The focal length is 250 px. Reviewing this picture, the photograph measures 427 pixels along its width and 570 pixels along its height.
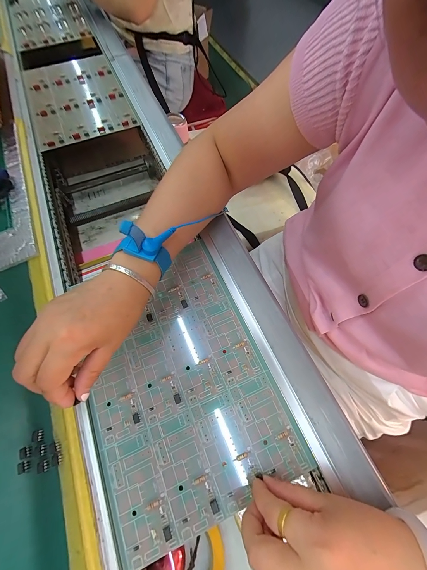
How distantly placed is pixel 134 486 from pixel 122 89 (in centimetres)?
65.8

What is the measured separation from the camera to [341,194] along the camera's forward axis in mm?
242

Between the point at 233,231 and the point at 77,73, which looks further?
the point at 77,73

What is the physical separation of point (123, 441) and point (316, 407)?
195 mm

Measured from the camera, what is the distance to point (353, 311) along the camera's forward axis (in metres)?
0.288

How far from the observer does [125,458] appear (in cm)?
23.7

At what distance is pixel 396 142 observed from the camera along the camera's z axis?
0.637ft

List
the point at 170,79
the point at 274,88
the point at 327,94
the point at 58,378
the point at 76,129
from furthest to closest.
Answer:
the point at 170,79, the point at 76,129, the point at 274,88, the point at 327,94, the point at 58,378

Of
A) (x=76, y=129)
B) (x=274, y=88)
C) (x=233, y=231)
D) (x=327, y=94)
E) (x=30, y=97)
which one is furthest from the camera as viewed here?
(x=30, y=97)

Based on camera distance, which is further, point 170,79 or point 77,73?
point 170,79

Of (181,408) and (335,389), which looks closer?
(181,408)

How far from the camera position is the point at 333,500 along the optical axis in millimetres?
188

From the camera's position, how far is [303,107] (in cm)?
22.5

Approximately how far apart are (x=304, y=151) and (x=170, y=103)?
77.4cm

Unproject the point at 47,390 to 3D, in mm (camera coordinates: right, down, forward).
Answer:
(-124, 78, 183)

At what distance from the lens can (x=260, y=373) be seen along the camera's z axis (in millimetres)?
269

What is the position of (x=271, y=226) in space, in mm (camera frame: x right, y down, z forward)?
(148, -149, 623)

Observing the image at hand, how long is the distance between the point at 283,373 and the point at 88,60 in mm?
734

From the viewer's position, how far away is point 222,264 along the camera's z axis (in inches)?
12.78

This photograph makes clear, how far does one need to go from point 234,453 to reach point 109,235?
412mm

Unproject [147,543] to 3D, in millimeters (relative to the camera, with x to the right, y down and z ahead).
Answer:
(-56, 221, 211)

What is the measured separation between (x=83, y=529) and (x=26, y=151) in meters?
0.525

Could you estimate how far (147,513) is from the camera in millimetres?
219
